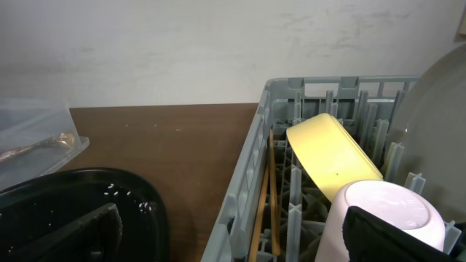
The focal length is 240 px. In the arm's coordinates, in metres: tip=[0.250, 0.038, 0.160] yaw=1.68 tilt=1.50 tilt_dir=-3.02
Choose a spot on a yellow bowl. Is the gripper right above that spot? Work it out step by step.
Yellow bowl: pixel (337, 164)
Spot straight below the gripper: below the picture
Gap right in the picture ≈ 0.089 m
Gap up in the picture ≈ 0.107 m
Picture right, in the arm's axes = (cos(yaw), sin(yaw)) = (cos(1.68), sin(1.68)) = (-0.109, 0.994)
Picture up, in the arm's axes = (-sin(yaw), cos(yaw)) = (-0.994, -0.109)
Move = gap right * picture right + gap up * picture up = 0.089 * (-0.109, 0.994) + 0.107 * (-0.994, -0.109) = (-0.116, 0.077) m
Target = tip + move = (0.250, 0.038) + (-0.116, 0.077) = (0.134, 0.115) m
Length of the move = sqrt((-0.116)^2 + 0.077^2) = 0.139 m
Lined up (within 0.02 m)? 0.139 >= 0.02, so no
